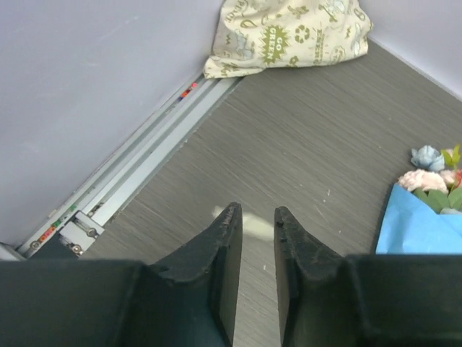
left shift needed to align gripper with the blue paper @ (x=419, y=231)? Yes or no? no
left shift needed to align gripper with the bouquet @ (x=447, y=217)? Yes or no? no
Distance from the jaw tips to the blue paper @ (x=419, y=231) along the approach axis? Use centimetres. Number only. 15.3
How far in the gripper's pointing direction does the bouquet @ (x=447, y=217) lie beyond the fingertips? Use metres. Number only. 0.174
